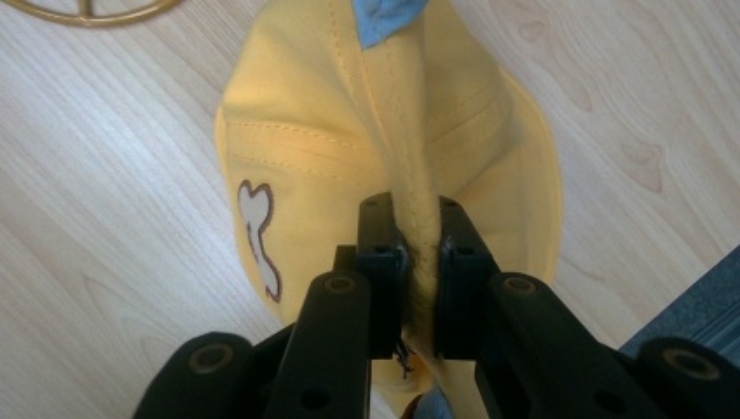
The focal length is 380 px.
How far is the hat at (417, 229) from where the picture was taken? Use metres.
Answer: Approximately 0.088 m.
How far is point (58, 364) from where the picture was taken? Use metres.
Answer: Approximately 0.212 m.
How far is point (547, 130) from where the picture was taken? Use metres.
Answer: Approximately 0.219 m.
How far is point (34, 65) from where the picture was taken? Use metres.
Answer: Approximately 0.198 m.
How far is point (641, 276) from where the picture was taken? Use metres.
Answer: Approximately 0.237 m.
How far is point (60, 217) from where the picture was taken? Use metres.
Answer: Approximately 0.206 m.
